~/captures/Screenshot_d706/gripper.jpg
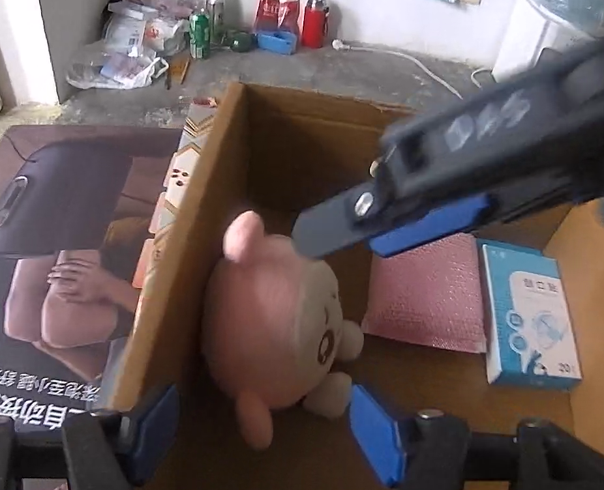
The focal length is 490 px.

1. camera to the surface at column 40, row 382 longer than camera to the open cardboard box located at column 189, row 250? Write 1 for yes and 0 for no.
1
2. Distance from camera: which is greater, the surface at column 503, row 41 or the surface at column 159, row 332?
The surface at column 503, row 41 sits farther back.
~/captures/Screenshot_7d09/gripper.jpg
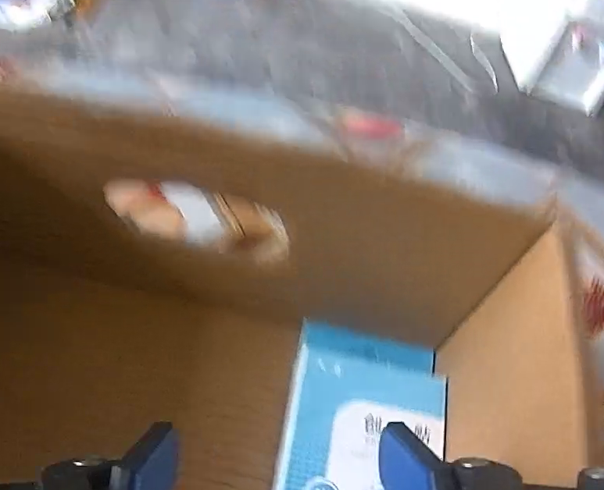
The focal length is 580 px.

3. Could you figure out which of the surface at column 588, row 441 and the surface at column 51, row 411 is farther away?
It would be the surface at column 51, row 411.
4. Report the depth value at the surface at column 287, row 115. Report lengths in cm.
I'd say 42.1 centimetres.
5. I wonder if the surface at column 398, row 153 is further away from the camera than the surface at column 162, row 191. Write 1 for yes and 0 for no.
1
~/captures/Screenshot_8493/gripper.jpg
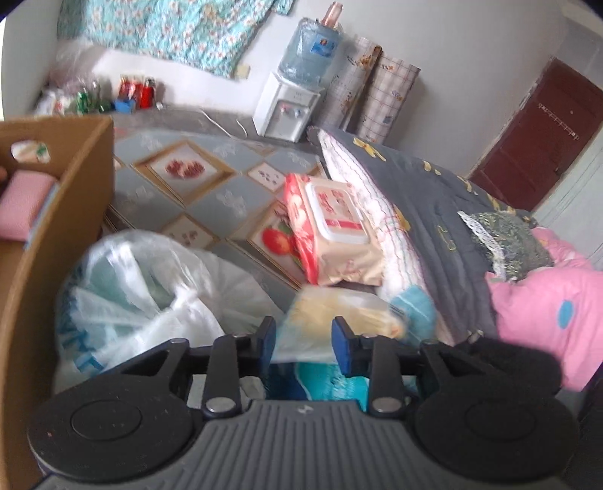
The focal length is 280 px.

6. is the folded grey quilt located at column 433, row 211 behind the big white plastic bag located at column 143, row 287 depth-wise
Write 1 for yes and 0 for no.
1
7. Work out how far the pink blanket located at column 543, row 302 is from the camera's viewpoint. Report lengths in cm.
I'd estimate 36.4 centimetres.
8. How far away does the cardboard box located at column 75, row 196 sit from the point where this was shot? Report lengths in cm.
Approximately 17.9 centimetres.
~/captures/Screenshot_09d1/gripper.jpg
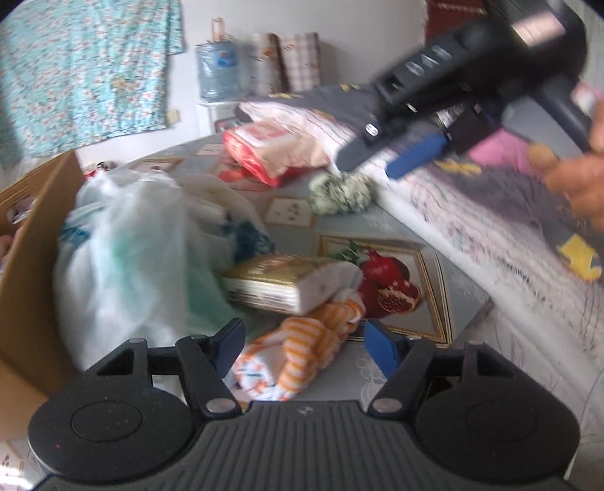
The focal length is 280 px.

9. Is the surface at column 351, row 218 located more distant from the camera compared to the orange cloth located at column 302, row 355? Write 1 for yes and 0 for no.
1
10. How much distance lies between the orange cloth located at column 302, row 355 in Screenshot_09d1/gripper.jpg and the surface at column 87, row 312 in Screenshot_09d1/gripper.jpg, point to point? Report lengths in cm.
Around 15.1 centimetres, point to point.
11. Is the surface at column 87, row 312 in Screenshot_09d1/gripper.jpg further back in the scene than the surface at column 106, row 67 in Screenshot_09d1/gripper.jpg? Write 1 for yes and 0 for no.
0
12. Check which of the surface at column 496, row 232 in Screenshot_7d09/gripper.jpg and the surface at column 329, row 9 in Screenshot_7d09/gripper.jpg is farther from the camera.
That's the surface at column 329, row 9 in Screenshot_7d09/gripper.jpg.
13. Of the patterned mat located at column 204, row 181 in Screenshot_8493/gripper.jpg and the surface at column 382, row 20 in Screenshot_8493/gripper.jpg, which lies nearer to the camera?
The nearer one is the patterned mat located at column 204, row 181 in Screenshot_8493/gripper.jpg.
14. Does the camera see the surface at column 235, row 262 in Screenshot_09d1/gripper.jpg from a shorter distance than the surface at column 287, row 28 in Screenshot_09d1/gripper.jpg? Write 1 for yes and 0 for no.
1
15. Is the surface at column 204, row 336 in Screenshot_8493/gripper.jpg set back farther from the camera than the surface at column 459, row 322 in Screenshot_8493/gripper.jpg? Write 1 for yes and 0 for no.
0
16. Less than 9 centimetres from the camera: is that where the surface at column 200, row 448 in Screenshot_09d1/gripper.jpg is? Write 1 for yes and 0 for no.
1
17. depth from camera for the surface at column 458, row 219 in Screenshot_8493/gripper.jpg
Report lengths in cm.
It's roughly 60.7 centimetres from the lens.
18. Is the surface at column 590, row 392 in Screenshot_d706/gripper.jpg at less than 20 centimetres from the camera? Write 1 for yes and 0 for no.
0
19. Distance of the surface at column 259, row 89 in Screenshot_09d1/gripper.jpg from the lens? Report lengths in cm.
The camera is 162.1 centimetres from the surface at column 259, row 89 in Screenshot_09d1/gripper.jpg.
